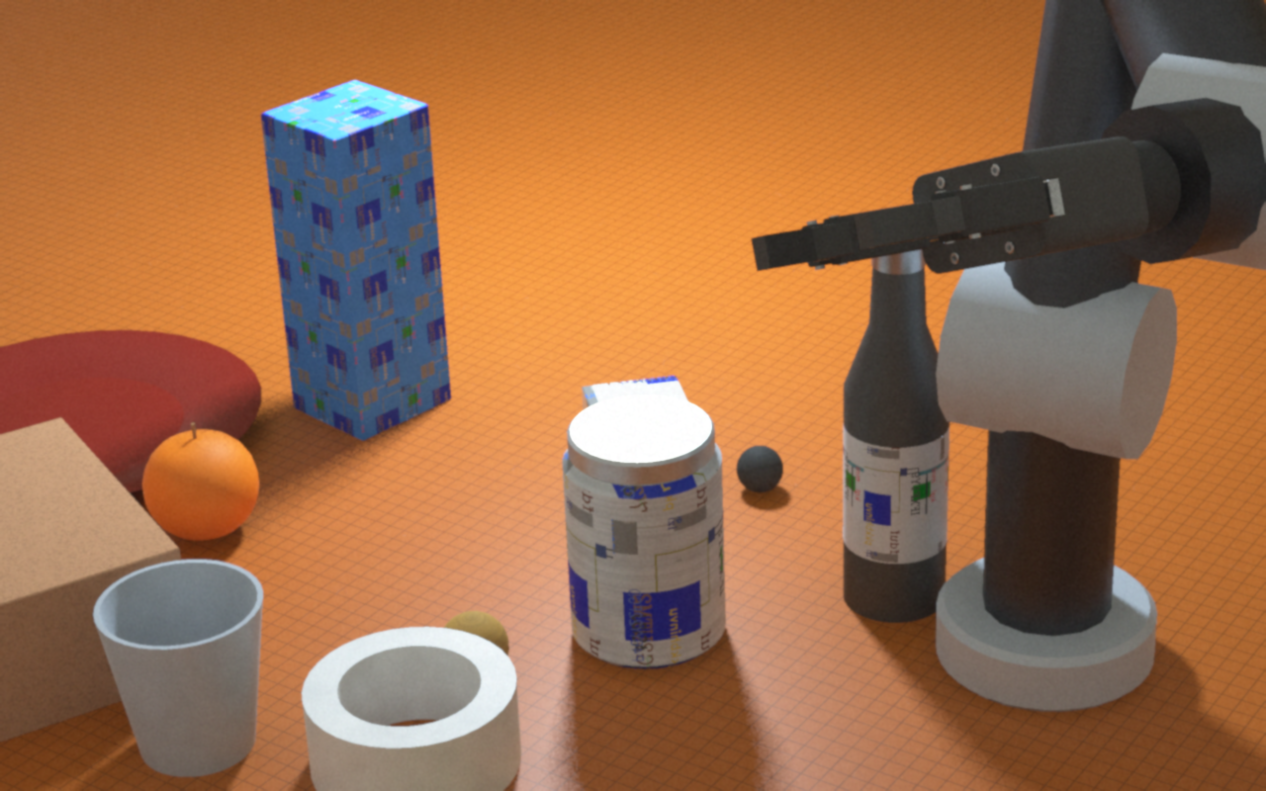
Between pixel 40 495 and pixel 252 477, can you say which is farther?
pixel 252 477

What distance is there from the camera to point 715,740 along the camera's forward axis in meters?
1.346

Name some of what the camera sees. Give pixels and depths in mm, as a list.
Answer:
- ball [760,469]: 1564 mm

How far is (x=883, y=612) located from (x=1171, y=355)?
0.231m

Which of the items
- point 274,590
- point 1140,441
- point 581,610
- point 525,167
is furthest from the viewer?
point 525,167

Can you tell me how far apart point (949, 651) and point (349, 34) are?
3.979ft

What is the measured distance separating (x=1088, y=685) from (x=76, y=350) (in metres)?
0.792

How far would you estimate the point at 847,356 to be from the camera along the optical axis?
174.8 centimetres

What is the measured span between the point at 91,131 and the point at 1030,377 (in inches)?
45.41

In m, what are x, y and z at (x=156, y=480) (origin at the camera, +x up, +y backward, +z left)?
(-0.052, -1.524, 0.290)

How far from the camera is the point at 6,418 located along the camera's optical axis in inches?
67.02

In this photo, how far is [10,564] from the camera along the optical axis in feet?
4.503

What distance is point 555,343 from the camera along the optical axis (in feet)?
5.851

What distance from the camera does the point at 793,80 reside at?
2240 mm

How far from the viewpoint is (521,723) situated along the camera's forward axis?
1.367 m

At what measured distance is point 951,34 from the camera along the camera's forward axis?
91.88 inches

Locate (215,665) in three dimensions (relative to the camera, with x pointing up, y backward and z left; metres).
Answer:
(-0.140, -1.297, 0.217)

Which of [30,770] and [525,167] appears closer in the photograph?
[30,770]
